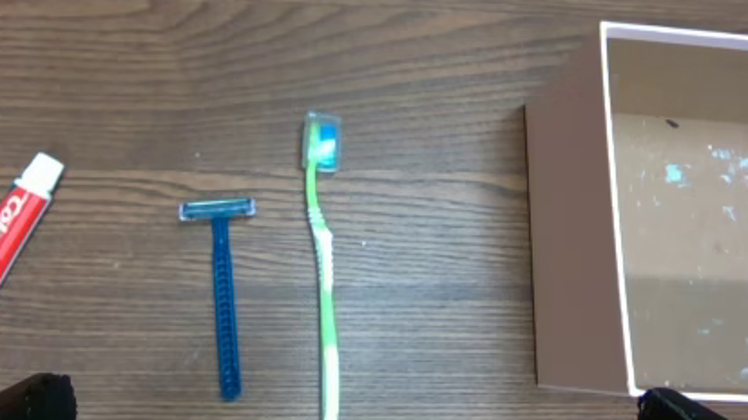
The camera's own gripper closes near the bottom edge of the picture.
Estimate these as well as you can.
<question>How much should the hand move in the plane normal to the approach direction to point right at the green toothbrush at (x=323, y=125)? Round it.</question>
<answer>0.02 m to the left, 0.05 m down</answer>
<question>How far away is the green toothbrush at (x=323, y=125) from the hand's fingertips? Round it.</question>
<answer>0.29 m</answer>
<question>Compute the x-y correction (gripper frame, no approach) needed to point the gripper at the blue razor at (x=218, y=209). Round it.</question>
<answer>0.08 m to the left, 0.08 m down</answer>
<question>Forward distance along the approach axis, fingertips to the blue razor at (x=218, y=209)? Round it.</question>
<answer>0.23 m</answer>
